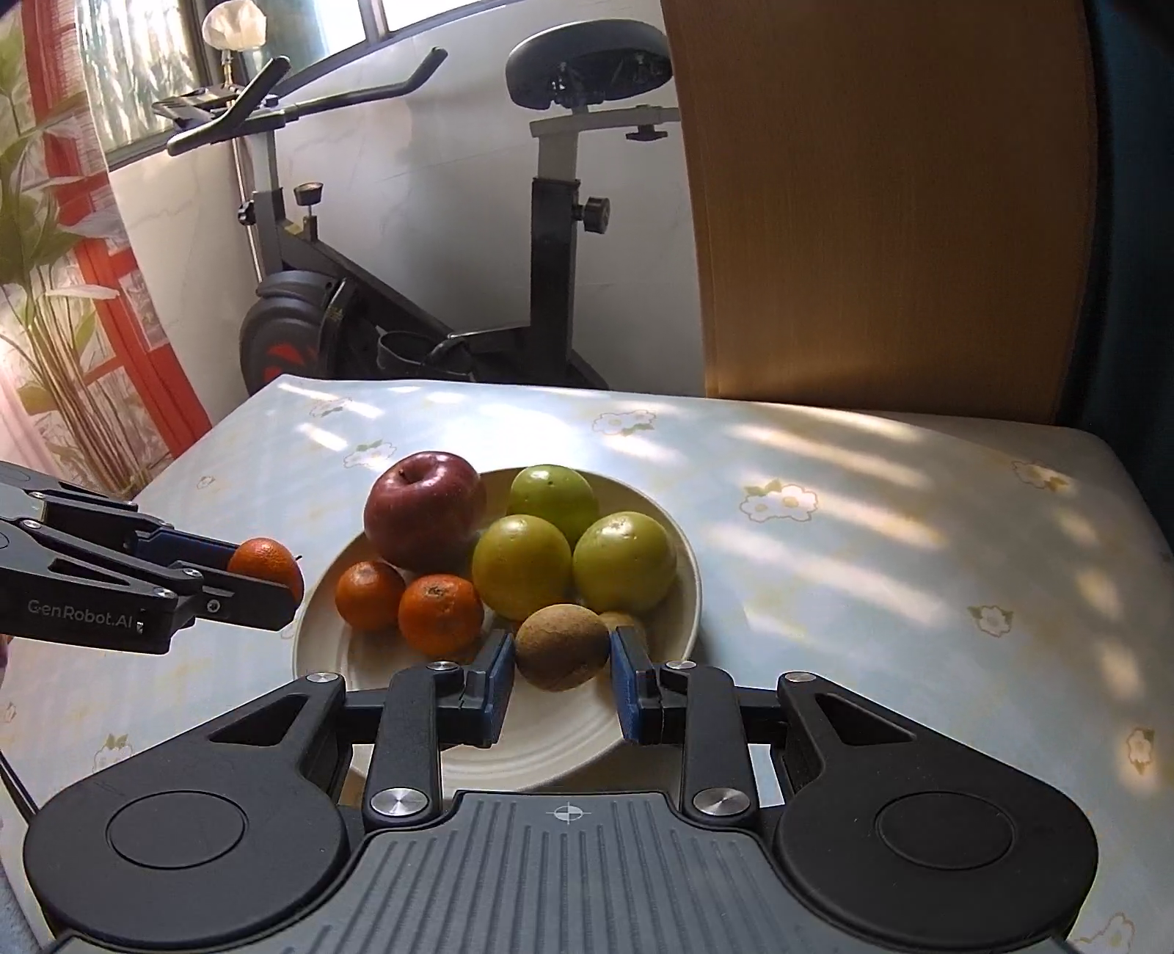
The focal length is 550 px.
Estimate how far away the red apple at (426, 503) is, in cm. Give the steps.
Actual span ≈ 6.4 cm
Edge pixels: (399, 566), (448, 453)
Apparent span = √((448 − 399)² + (566 − 453)²) = 123 px
Distance = focal length × actual span ÷ apparent span = 550 × 6.4 ÷ 123 = 28.6 cm
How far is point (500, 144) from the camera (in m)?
0.884
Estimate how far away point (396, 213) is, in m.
1.054
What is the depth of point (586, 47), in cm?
42.8
